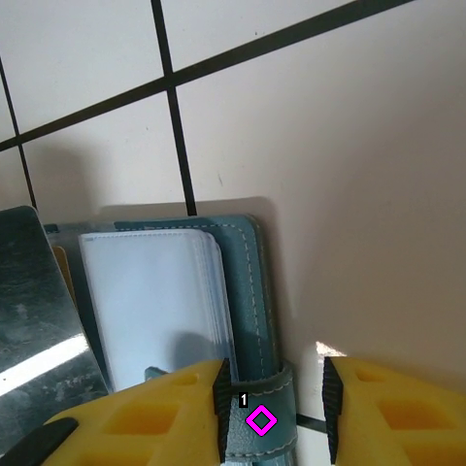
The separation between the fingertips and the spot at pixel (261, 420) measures 1.5 centimetres.
